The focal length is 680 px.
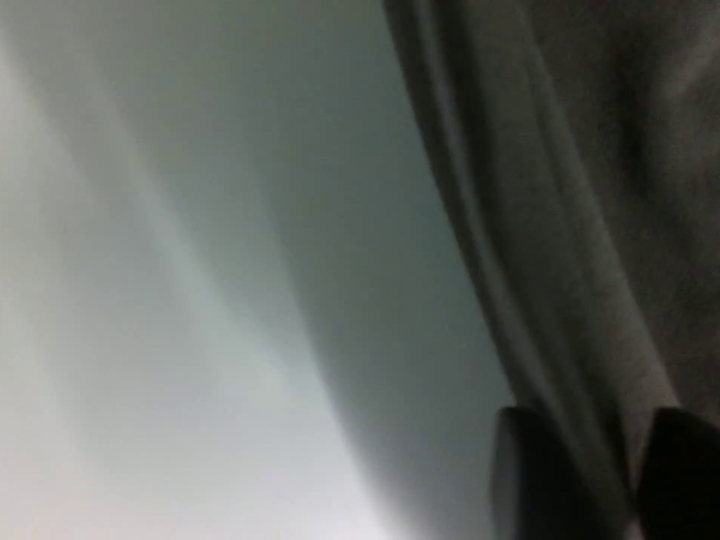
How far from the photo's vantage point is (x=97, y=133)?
13.7 centimetres

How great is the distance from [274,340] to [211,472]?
0.107 feet

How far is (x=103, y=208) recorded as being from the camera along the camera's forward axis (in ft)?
0.46

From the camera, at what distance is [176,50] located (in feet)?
0.45

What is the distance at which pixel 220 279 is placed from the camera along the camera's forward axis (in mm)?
145

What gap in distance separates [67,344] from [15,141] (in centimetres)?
4.2

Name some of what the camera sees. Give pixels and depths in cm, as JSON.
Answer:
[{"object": "desktop", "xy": [152, 300], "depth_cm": 14.3}]

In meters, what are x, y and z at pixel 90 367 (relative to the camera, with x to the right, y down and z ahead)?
(-0.057, 0.021, 0.143)

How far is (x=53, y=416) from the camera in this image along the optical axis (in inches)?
5.62

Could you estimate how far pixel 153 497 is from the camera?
148mm

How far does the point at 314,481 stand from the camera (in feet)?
0.50

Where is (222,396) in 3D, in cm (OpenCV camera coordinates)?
(-3.0, 2.8, 14.8)

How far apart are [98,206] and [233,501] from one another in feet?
0.23

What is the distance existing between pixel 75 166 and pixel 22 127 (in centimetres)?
1.2

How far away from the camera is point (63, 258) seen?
139 millimetres
